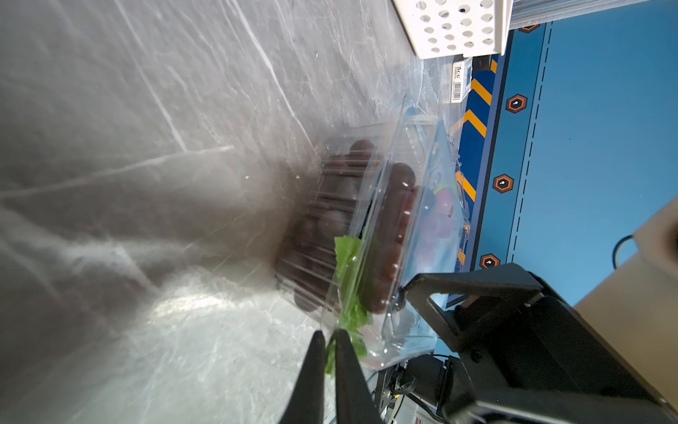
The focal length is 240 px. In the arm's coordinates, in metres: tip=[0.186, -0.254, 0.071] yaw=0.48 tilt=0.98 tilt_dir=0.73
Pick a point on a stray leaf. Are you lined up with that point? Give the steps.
Stray leaf: pixel (346, 256)
Where the gripper would land, going straight down: (247, 295)
Offset right in the picture ≈ 0.023 m
Offset up in the picture ≈ 0.025 m
Picture right, in the arm's axes = (cos(yaw), sin(yaw)) = (cos(0.48), sin(0.48)) = (0.887, 0.462)
Picture up, in the arm's axes = (-sin(yaw), cos(yaw)) = (-0.462, 0.887)
Move = offset right · picture right + offset up · picture up = 0.023 · (0.887, 0.462) + 0.025 · (-0.462, 0.887) = (0.009, 0.033) m
New position = tip + move = (0.186, -0.254) + (0.009, 0.033) = (0.195, -0.221) m
Length of the move = √(0.009² + 0.033²) = 0.034 m
Lined up (within 0.02 m)? 0.034 ≥ 0.02, so no
